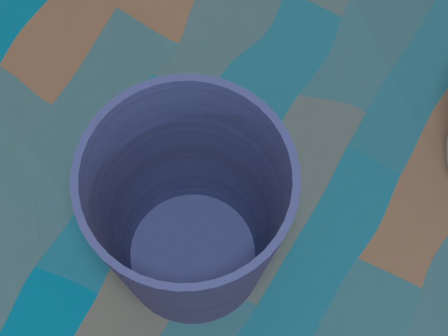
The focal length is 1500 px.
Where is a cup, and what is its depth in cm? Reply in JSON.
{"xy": [186, 192], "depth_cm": 62.6}
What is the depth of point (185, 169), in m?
0.607
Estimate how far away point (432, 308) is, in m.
0.614
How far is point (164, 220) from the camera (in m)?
0.624
